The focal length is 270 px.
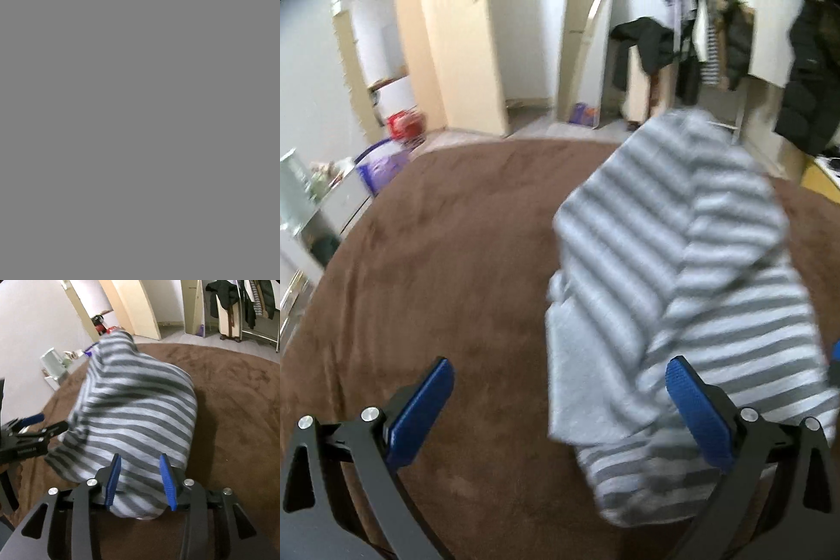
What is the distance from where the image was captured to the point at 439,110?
1.68 metres

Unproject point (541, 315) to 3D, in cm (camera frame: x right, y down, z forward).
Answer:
(-1.6, 3.1, 23.5)

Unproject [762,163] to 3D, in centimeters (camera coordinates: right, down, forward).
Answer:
(140.4, -81.1, 130.6)

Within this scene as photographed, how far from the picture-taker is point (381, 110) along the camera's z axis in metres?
2.24

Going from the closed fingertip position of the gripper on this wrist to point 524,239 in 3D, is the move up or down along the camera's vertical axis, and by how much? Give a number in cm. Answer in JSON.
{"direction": "up", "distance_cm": 8.2}

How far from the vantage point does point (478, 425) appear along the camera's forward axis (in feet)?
0.58

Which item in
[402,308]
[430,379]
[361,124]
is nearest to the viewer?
[430,379]

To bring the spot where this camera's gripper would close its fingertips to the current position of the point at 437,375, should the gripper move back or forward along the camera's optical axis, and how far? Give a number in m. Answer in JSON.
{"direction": "back", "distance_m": 0.038}

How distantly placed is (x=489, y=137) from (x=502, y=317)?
170.4 centimetres

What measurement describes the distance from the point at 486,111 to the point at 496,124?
0.382ft

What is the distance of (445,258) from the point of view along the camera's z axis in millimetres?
274

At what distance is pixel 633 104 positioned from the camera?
138.7cm

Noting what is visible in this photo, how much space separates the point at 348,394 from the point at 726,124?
7.646ft

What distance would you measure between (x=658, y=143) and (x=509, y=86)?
7.059 ft

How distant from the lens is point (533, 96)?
1737 millimetres

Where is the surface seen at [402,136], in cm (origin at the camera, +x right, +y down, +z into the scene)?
(-137.9, -126.8, 176.6)

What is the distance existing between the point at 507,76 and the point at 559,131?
0.76 m

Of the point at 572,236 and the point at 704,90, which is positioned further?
the point at 704,90

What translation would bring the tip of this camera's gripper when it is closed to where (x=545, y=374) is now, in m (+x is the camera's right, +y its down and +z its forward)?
(-0.009, 0.039, 0.074)

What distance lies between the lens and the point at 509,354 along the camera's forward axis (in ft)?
0.70

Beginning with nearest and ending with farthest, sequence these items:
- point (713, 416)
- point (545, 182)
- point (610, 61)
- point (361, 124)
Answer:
point (713, 416) < point (545, 182) < point (361, 124) < point (610, 61)

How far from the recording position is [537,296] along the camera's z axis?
0.25m

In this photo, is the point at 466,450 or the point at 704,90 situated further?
the point at 704,90

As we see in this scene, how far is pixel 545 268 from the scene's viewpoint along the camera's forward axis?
26.5 cm

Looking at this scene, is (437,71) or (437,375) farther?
(437,71)

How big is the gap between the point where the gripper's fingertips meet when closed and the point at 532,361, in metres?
0.09

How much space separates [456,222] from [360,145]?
4.399 feet
